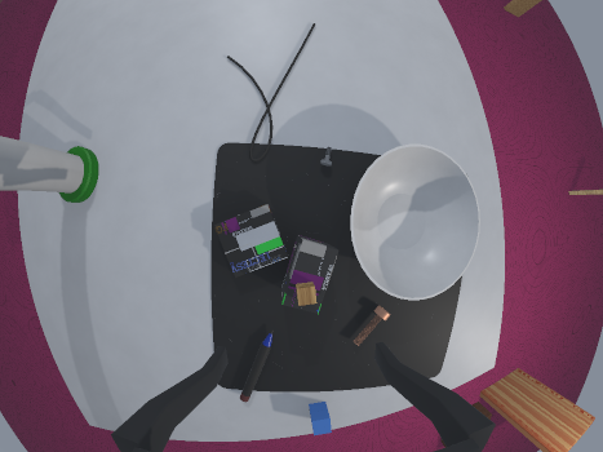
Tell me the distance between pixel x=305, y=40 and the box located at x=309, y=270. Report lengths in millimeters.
approximately 335 millimeters
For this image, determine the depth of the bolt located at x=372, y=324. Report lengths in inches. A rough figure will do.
approximately 13 inches
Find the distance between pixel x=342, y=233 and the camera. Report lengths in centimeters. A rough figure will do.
approximately 34 centimeters
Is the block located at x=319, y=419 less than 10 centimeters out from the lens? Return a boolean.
false
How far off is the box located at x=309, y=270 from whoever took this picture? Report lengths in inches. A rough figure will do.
approximately 11 inches
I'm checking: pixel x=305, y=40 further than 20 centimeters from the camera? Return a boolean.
true
